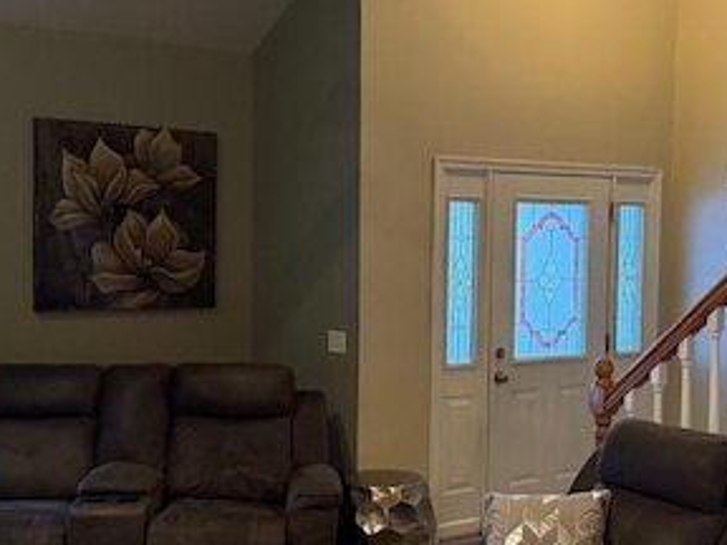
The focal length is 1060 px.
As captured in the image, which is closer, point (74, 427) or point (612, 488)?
point (612, 488)

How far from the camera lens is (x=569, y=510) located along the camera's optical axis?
3.60 meters

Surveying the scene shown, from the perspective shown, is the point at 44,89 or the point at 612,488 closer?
the point at 612,488

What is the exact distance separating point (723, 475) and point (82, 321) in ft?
11.3

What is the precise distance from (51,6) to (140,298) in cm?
153

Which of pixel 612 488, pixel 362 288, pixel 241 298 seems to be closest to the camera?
pixel 612 488

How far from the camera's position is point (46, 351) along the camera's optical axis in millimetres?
5512

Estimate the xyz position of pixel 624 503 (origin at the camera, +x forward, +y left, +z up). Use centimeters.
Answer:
(365, -91, -81)

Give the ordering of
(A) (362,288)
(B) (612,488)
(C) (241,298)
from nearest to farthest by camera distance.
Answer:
(B) (612,488), (A) (362,288), (C) (241,298)

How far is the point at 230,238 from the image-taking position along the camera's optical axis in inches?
233

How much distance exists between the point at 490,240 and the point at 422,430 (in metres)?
1.04

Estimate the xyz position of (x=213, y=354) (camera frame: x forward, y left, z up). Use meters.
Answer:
(5.91, 0.83, -0.45)

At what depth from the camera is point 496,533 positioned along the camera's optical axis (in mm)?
3586

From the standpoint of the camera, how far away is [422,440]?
17.4 feet

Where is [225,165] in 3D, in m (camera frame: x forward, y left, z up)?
(5.90, 0.75, 0.59)

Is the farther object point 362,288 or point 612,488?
point 362,288

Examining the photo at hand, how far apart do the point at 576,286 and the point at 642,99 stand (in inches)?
45.4

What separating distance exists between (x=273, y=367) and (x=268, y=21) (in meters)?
1.87

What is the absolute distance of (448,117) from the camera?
17.3 ft

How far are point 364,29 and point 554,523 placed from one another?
2.54m

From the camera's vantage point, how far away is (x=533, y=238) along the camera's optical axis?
18.6ft

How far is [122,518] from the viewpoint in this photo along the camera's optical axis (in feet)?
14.8

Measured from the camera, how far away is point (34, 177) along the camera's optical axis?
5428 millimetres
